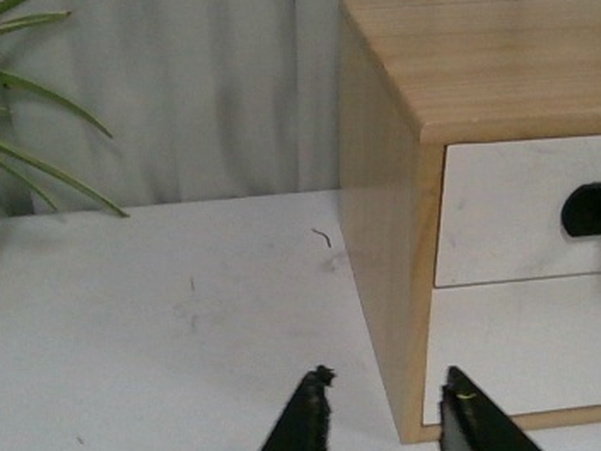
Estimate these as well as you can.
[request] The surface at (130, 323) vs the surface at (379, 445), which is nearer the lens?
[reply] surface at (379, 445)
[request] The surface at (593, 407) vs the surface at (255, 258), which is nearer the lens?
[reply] surface at (593, 407)
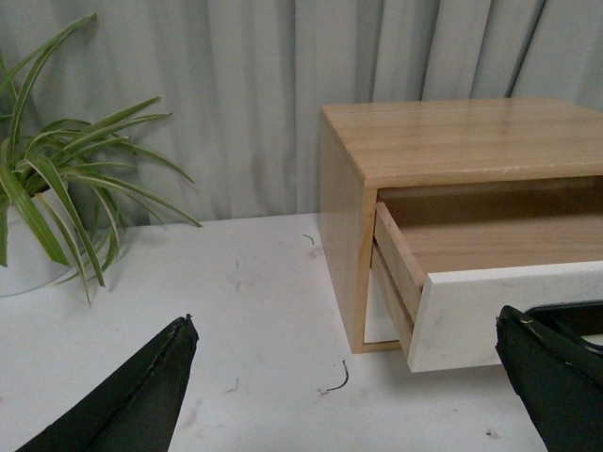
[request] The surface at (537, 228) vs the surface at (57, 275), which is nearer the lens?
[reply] surface at (537, 228)
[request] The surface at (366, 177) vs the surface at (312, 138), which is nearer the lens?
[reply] surface at (366, 177)
